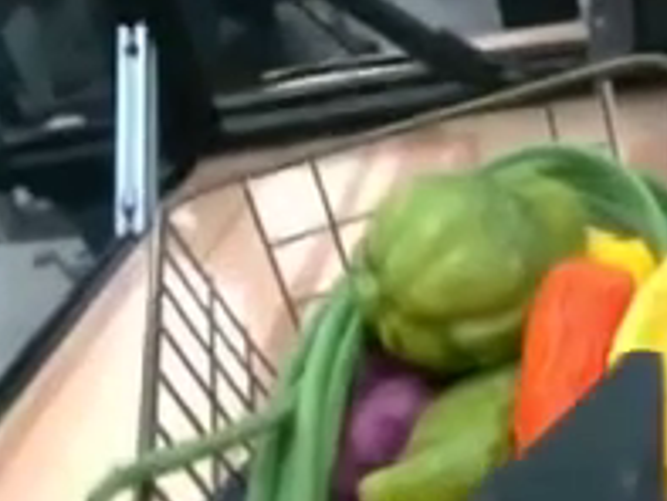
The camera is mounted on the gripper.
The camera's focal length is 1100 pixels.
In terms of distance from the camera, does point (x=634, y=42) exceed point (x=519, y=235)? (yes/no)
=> Yes
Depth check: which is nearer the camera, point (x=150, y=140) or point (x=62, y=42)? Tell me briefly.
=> Going with point (x=150, y=140).
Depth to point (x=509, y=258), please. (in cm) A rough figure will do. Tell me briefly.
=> About 35 cm.
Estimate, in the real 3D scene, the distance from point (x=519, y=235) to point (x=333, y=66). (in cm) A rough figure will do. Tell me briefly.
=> Straight line: 61 cm.
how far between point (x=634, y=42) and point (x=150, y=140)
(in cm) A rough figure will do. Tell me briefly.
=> About 34 cm, straight-line.
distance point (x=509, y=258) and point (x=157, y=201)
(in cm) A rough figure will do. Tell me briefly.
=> 52 cm
